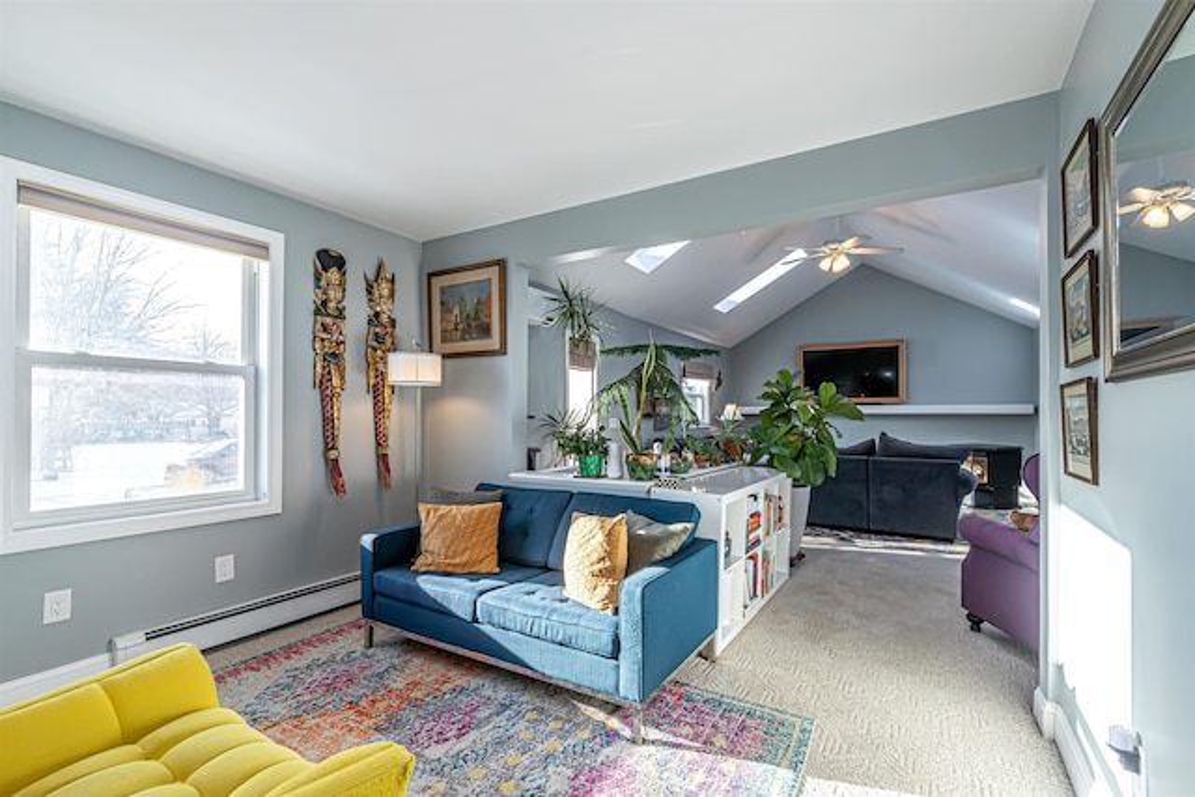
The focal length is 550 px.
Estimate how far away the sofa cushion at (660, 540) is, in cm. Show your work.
Edge pixels: (626, 526), (695, 526)
Actual size ≈ 30.2 cm
Size in the image = 695 - 626 = 69 px
Depth = focal length × actual size / size in the image = 550 × 30.2 / 69 = 240.7 cm
